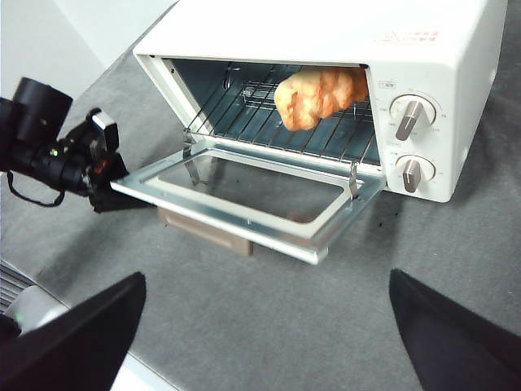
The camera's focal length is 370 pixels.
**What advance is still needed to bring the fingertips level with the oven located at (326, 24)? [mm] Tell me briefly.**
Around 258 mm to go.

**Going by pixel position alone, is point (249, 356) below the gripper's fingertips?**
Yes.

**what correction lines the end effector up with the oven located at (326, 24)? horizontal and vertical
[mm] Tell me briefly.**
52 mm to the right and 94 mm up, roughly.

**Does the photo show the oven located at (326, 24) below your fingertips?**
No.

